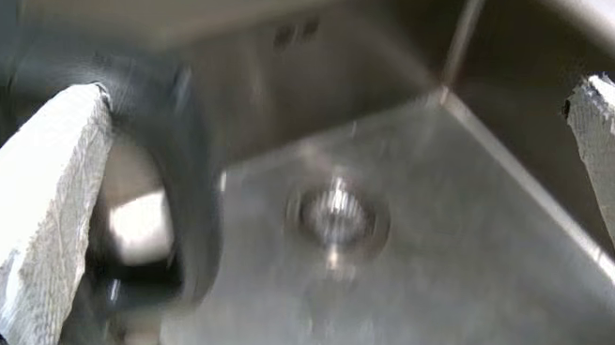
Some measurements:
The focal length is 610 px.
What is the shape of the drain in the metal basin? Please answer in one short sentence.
The drain is round.
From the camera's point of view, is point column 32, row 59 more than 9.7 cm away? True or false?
true
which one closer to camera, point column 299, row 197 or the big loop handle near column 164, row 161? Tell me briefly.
The big loop handle near column 164, row 161, by the look of it.
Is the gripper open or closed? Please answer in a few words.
The gripper is open.
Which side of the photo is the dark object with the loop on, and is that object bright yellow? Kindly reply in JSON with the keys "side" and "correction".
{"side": "left", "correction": "The object with the loop is not bright yellow; it is dark grey or black."}
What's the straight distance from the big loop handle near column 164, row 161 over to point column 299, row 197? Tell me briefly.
It's about 52.0 cm.
